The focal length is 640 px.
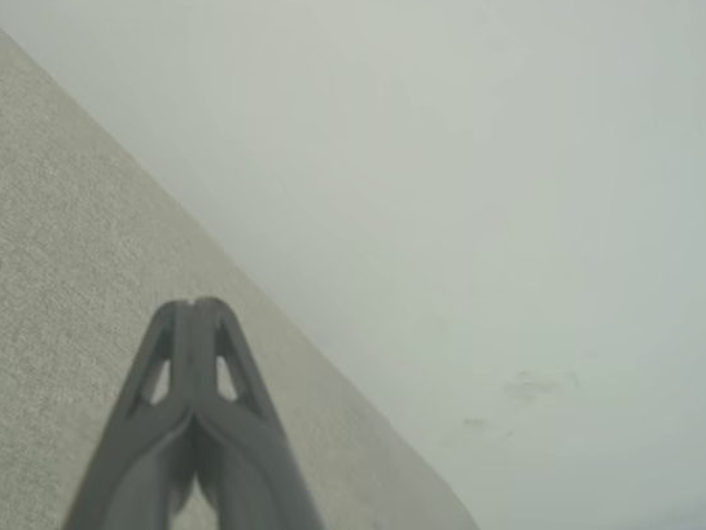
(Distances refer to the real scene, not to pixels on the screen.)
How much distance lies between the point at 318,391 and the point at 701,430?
0.827m

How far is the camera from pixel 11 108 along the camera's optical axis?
0.311m

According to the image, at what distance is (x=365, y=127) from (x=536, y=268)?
0.295 m

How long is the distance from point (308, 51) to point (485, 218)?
0.938 ft

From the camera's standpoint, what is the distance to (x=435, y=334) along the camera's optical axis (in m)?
0.859

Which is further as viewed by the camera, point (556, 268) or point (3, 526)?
point (556, 268)

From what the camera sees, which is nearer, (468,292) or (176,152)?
(176,152)

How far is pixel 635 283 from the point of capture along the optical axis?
0.866 meters

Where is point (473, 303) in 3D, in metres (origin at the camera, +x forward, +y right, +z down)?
(0.840, 0.147, 0.047)

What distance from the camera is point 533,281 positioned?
836 millimetres

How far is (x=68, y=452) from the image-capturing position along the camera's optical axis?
22.2cm

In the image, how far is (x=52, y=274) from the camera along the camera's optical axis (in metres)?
0.264

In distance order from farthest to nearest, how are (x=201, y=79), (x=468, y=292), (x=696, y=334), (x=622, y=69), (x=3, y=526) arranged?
(x=696, y=334), (x=468, y=292), (x=622, y=69), (x=201, y=79), (x=3, y=526)

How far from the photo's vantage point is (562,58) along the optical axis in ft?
2.199

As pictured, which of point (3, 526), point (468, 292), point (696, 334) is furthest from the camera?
point (696, 334)

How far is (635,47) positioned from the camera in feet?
2.229

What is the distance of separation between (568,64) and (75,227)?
1.768ft

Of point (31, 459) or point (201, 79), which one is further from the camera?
point (201, 79)

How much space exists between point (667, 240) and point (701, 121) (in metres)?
0.152

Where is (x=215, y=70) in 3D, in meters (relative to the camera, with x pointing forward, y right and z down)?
(0.603, -0.131, -0.189)

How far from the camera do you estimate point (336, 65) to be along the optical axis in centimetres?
62.5

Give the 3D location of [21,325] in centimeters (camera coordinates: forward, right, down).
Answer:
(23.1, -12.9, 2.4)

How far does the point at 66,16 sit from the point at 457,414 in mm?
733
